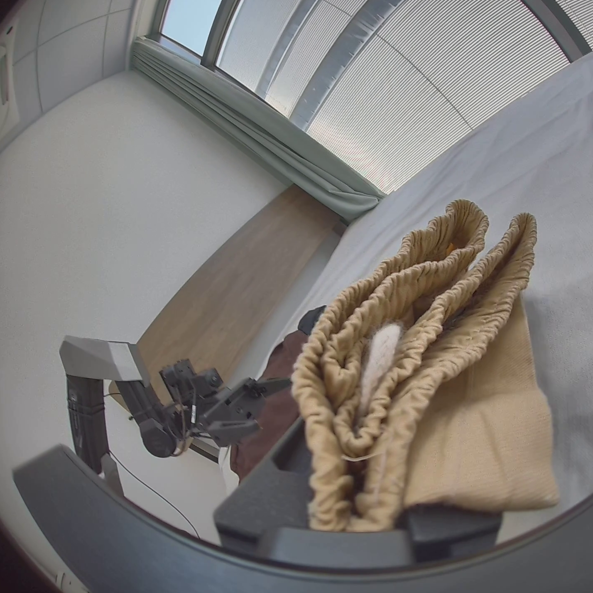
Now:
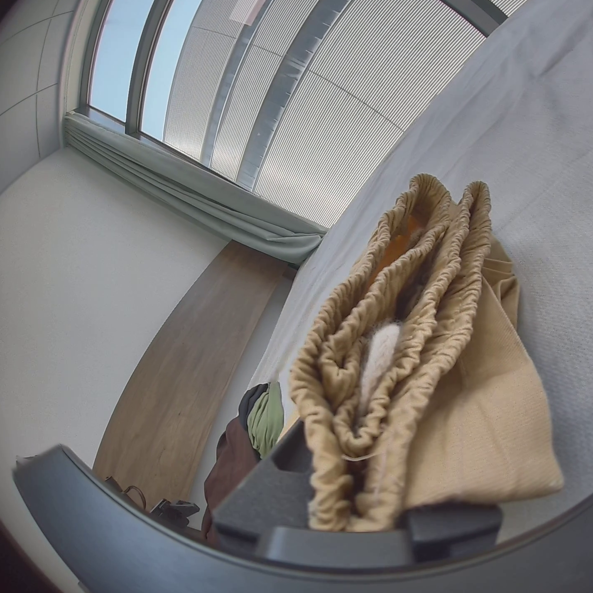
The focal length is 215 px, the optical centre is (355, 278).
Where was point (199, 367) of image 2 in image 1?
[248, 290]
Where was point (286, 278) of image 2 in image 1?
[335, 233]
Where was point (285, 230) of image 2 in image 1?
[346, 186]
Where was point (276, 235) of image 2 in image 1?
[337, 189]
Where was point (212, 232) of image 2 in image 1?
[276, 174]
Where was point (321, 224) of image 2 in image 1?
[381, 189]
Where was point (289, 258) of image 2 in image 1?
[343, 213]
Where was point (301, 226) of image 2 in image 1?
[362, 186]
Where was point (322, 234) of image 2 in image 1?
[380, 198]
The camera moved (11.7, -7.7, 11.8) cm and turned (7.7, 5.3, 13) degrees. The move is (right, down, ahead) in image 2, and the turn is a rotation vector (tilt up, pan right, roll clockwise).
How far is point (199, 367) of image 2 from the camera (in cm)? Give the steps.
Match in image 1: (248, 290)
Lens distortion: too large to triangulate
Estimated depth ≈ 74.8 cm
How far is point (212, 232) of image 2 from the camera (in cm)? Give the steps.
Match in image 1: (276, 174)
Lens distortion: too large to triangulate
Estimated depth ≈ 118.5 cm
